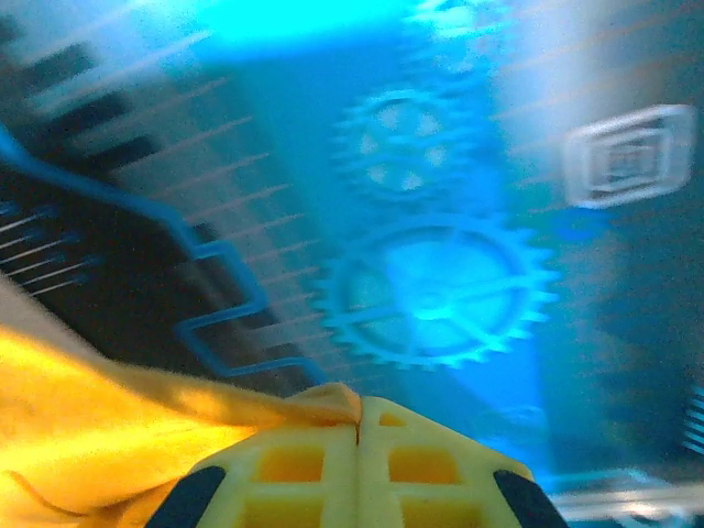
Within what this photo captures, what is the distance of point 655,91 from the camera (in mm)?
350

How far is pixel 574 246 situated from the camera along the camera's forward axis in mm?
458

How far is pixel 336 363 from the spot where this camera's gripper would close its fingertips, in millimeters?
541

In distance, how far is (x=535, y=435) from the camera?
0.71 metres

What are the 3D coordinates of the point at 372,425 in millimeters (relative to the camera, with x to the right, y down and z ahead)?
(4, 29, 77)

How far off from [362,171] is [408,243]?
4.00 inches

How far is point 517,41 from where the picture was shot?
0.33 m

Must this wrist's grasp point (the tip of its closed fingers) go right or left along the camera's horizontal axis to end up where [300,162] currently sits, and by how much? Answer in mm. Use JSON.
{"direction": "left", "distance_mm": 51}

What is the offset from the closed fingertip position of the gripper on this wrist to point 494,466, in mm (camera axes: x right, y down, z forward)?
(20, -4, -29)

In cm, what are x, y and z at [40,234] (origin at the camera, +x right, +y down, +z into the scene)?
(-36.2, -3.3, 49.2)

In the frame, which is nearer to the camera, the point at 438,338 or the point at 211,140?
the point at 211,140

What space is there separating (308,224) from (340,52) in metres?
0.18

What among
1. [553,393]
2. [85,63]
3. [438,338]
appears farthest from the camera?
[553,393]

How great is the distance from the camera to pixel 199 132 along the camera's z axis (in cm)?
40.1

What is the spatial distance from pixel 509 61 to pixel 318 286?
0.31 m

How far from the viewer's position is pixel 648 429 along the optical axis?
26.74 inches

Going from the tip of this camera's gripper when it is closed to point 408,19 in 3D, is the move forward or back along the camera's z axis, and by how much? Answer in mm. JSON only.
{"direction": "forward", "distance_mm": 237}

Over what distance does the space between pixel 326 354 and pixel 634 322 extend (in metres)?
0.40

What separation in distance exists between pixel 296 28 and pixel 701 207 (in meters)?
0.41

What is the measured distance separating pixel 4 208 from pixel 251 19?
1.174ft

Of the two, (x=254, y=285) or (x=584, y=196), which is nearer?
(x=584, y=196)

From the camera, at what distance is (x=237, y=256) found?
19.66 inches

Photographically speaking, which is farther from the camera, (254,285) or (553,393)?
(553,393)

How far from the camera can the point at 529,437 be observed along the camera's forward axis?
0.72 metres

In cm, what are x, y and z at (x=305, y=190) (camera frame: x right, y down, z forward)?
(-4.7, -7.4, 43.6)

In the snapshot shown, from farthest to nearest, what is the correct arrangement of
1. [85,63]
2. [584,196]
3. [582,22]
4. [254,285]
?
1. [254,285]
2. [584,196]
3. [85,63]
4. [582,22]

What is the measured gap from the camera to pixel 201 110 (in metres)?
0.39
